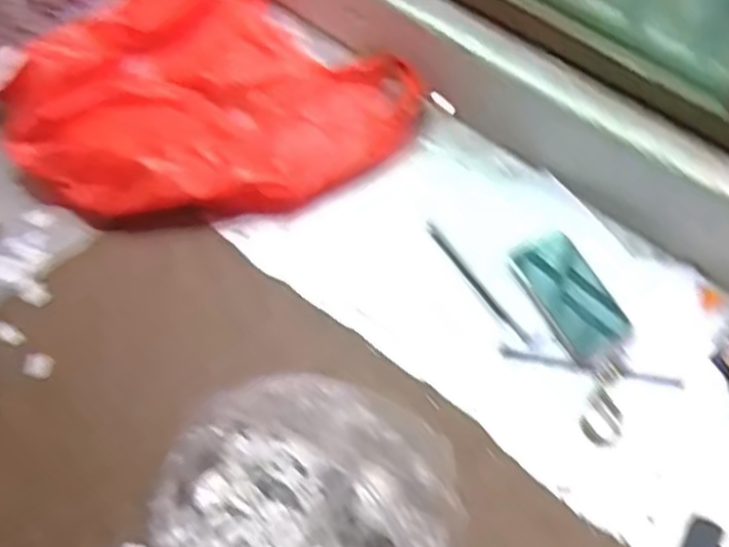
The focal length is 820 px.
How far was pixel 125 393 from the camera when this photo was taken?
0.891 m

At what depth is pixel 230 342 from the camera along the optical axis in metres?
0.916

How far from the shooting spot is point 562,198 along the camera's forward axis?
99.2 cm

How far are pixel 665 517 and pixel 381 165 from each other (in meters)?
0.559

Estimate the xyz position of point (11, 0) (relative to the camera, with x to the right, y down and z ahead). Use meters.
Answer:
(-0.454, -0.351, 1.186)

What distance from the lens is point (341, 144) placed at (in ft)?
3.511

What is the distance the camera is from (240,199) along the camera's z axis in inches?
39.87

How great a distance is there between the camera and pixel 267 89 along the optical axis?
1093 mm

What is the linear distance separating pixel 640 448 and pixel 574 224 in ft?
0.935

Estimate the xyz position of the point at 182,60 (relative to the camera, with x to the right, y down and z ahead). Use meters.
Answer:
(-0.239, -0.281, 1.179)

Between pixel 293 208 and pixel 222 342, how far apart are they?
7.96 inches

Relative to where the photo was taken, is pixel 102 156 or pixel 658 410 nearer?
pixel 658 410

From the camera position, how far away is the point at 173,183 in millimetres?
1001

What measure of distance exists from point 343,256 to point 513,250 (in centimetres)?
21.4

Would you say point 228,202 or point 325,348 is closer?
point 325,348

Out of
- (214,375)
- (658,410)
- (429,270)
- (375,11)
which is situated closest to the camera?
(658,410)

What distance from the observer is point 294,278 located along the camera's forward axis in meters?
1.042

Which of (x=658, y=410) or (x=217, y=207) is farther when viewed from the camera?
(x=217, y=207)

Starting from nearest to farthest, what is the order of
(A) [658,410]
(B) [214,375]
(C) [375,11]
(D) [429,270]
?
(A) [658,410], (B) [214,375], (D) [429,270], (C) [375,11]

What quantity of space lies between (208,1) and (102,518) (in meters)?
0.712

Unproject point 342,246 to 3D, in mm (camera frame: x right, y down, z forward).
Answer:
(-25, -31, 1026)

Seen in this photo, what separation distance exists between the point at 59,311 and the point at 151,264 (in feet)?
0.361

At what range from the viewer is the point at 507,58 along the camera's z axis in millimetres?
1027
